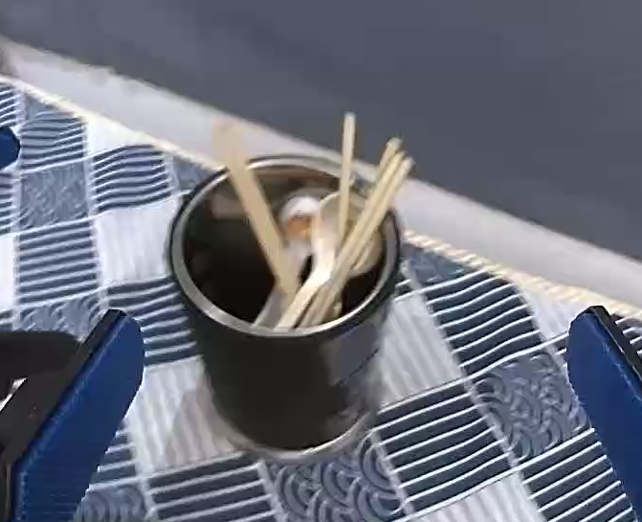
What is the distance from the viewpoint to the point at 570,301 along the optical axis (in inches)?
16.64

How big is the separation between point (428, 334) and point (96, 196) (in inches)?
11.58

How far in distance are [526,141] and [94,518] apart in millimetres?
386

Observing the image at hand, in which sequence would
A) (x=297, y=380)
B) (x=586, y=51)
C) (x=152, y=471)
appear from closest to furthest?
(x=297, y=380) < (x=586, y=51) < (x=152, y=471)

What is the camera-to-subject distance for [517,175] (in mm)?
424

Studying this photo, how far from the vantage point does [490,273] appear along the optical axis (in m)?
0.439

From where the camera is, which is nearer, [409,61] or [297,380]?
[297,380]

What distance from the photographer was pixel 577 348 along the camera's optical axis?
0.356ft

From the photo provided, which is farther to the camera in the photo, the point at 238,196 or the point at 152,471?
the point at 152,471

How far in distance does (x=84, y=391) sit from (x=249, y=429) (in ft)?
0.853

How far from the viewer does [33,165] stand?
1.629 feet

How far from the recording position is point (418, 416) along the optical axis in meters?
0.375

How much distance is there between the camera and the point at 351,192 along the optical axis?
0.279 metres

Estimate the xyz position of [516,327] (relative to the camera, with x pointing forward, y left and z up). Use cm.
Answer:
(41.1, -14.0, -5.1)

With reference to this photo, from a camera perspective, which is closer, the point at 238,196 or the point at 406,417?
the point at 238,196

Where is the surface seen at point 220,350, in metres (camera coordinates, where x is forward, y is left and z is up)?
(0.258, 0.044, -0.040)

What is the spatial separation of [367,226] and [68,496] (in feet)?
0.674

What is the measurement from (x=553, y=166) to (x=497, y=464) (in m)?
0.212

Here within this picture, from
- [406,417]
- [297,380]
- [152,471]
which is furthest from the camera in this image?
[406,417]

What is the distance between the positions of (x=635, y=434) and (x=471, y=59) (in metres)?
0.331

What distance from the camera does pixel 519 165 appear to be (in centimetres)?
41.6

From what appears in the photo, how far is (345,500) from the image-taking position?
34.3cm

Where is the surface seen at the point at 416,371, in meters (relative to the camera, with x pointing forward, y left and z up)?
(0.394, -0.064, -0.076)
